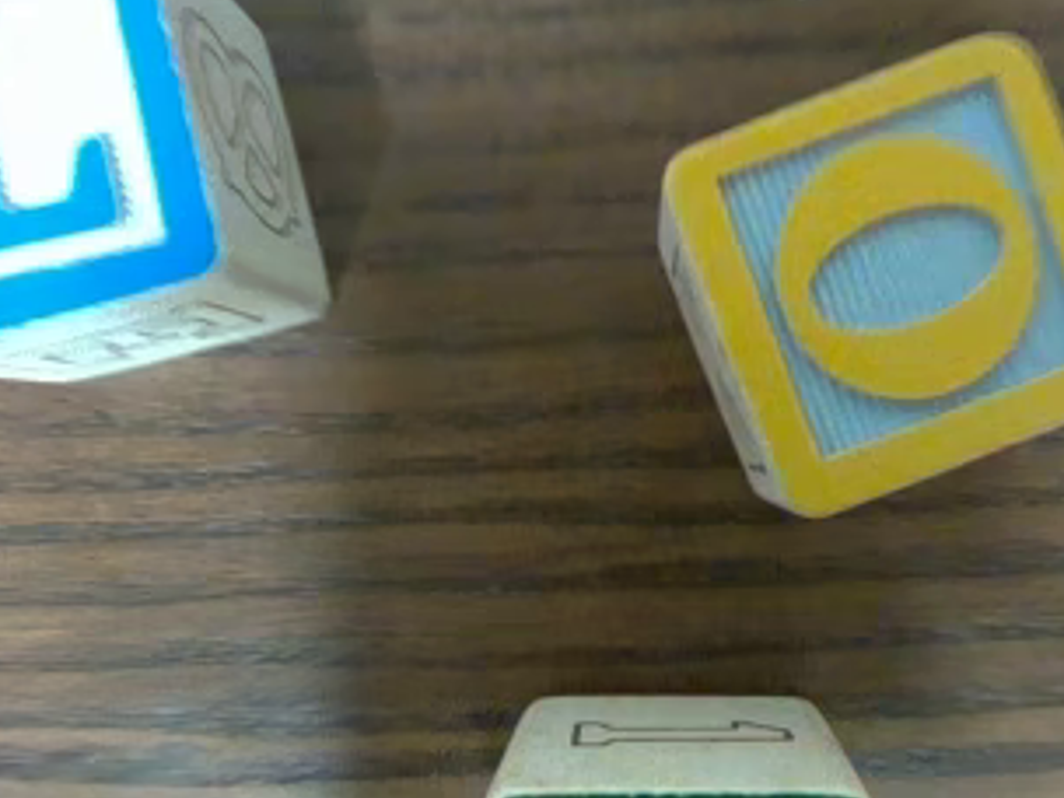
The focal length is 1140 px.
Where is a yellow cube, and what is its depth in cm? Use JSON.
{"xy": [883, 239], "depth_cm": 8.5}
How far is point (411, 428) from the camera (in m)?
0.12
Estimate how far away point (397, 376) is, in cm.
11.5
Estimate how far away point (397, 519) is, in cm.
11.5
